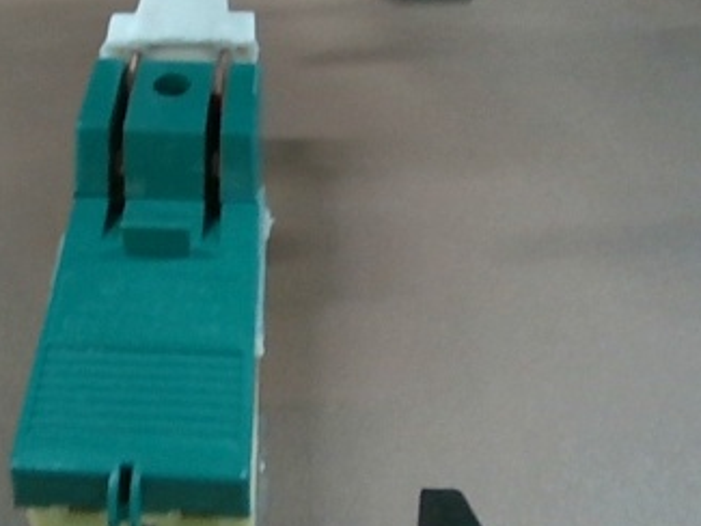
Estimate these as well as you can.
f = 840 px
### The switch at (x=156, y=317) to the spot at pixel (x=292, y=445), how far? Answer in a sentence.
The switch at (x=156, y=317) and the spot at pixel (x=292, y=445) sit about 4.2cm from each other.

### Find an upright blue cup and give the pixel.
I don't see an upright blue cup.

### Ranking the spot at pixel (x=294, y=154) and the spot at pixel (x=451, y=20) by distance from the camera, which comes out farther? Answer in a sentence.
Measured from the camera, the farther of the spot at pixel (x=294, y=154) and the spot at pixel (x=451, y=20) is the spot at pixel (x=451, y=20).

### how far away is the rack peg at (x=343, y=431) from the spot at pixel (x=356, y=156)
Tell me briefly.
I don't see any rack peg in this image.

